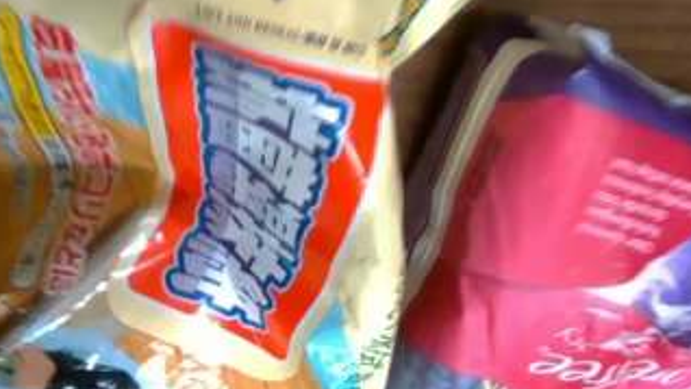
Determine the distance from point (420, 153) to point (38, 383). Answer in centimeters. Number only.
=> 11.4
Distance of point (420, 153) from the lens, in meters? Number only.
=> 0.202
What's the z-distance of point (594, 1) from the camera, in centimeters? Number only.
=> 20.4
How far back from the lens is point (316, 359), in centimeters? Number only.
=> 15.7
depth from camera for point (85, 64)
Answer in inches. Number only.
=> 5.1
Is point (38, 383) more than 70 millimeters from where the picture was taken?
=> yes
